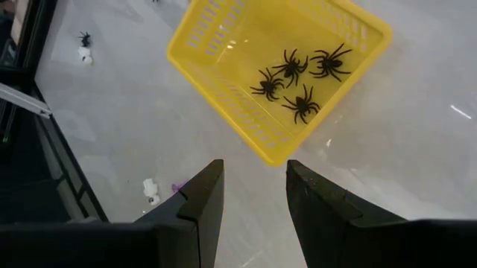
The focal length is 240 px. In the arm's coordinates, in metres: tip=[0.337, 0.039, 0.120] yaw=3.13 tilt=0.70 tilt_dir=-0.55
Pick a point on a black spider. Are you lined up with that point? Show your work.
Black spider: at (303, 106)
Where the gripper would land if it went straight down: (332, 153)
Offset right in the picture: about -0.023 m
Offset up in the picture: about 0.040 m
Picture right, in the arm's axes = (cos(yaw), sin(yaw)) = (cos(3.13), sin(3.13)) = (-1.000, 0.012)
Picture up, in the arm's axes = (-sin(yaw), cos(yaw)) = (-0.012, -1.000)
Move = offset right * picture right + offset up * picture up = -0.023 * (-1.000, 0.012) + 0.040 * (-0.012, -1.000) = (0.023, -0.040) m
Goal = tip + move = (0.337, 0.039) + (0.023, -0.040) = (0.360, -0.001) m
Distance to move = sqrt(0.023^2 + (-0.040)^2) = 0.046 m
Lined up (within 0.02 m)? 0.046 >= 0.02, so no
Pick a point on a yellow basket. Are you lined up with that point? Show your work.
Yellow basket: at (234, 36)
Where the gripper would land if it went straight down: (332, 153)
Offset right in the picture: about -0.094 m
Offset up in the picture: about 0.115 m
Picture right, in the arm's axes = (cos(yaw), sin(yaw)) = (cos(3.13), sin(3.13)) = (-1.000, 0.012)
Picture up, in the arm's axes = (-sin(yaw), cos(yaw)) = (-0.012, -1.000)
Move = offset right * picture right + offset up * picture up = -0.094 * (-1.000, 0.012) + 0.115 * (-0.012, -1.000) = (0.093, -0.116) m
Goal = tip + move = (0.337, 0.039) + (0.093, -0.116) = (0.430, -0.077) m
Distance to move = sqrt(0.093^2 + (-0.116)^2) = 0.149 m
Lined up (within 0.02 m)? 0.149 >= 0.02, so no
